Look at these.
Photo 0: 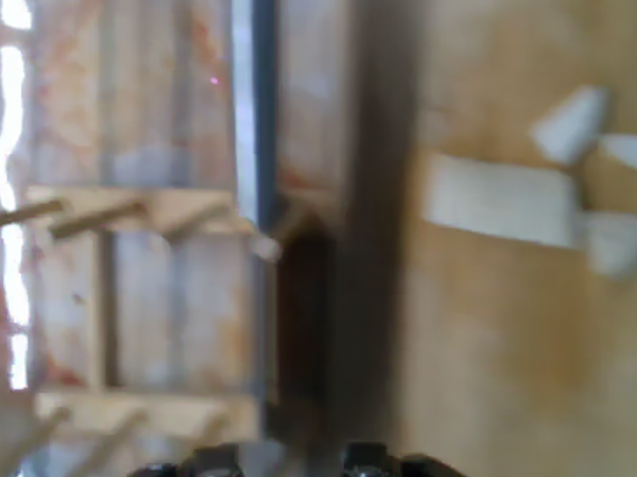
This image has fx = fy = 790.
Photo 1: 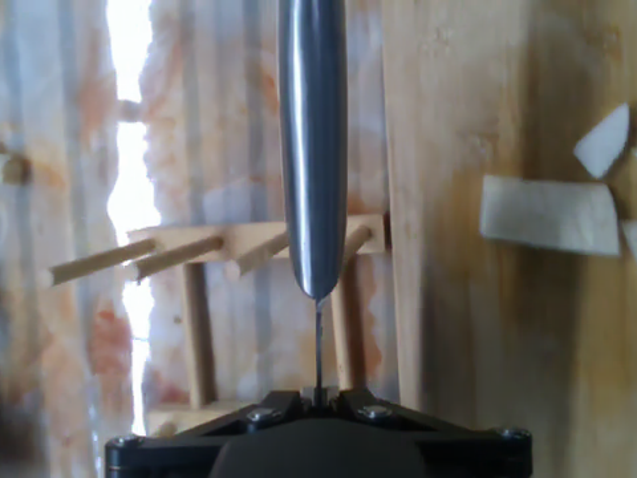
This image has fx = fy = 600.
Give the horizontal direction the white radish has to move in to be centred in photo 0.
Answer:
Left.
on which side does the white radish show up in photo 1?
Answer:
Right.
